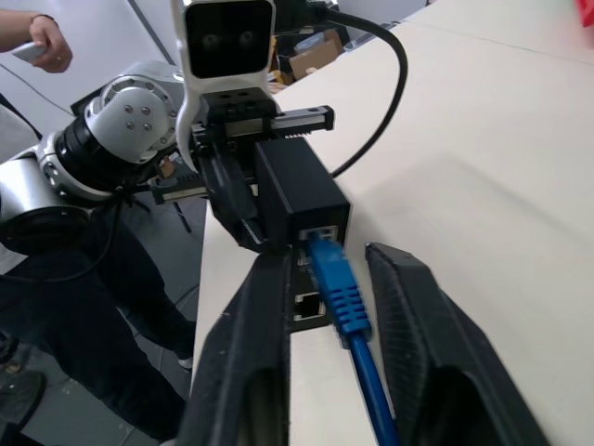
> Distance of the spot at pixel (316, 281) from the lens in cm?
9.9 cm
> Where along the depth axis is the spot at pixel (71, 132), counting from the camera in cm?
26.3 cm
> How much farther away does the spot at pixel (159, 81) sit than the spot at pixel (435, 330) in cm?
18.8 cm
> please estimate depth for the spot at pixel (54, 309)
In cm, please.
63.9 cm
